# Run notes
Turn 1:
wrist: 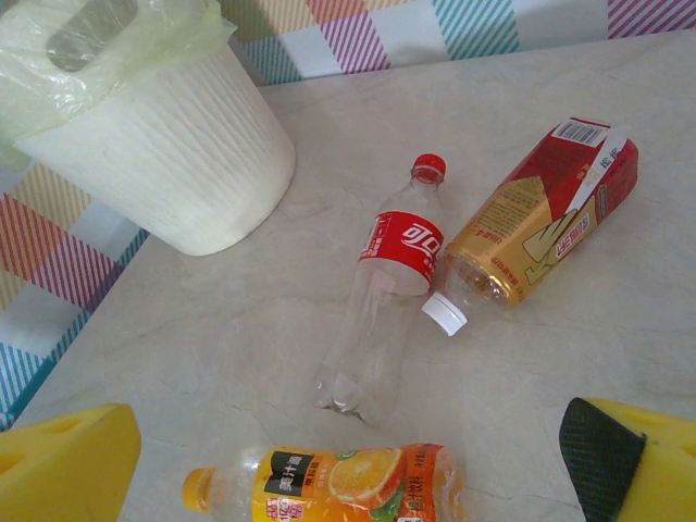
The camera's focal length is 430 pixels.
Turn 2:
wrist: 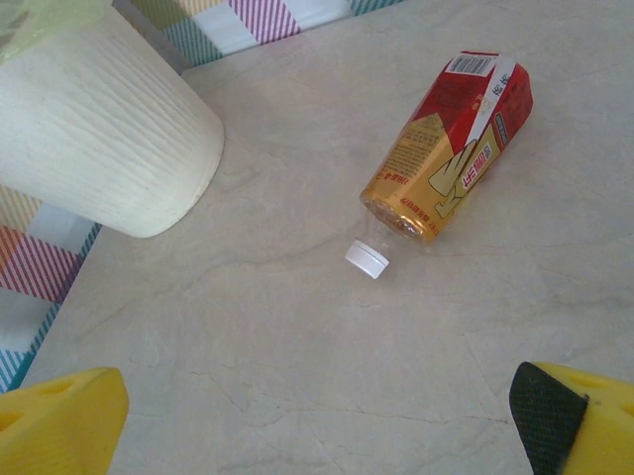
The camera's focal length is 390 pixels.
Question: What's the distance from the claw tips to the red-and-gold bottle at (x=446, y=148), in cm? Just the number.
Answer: 21.9

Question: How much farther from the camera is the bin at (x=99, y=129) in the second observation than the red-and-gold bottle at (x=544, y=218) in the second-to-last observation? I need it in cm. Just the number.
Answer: 11.0

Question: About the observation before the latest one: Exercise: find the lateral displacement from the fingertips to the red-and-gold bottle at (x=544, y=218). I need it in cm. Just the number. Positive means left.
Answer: -13.2

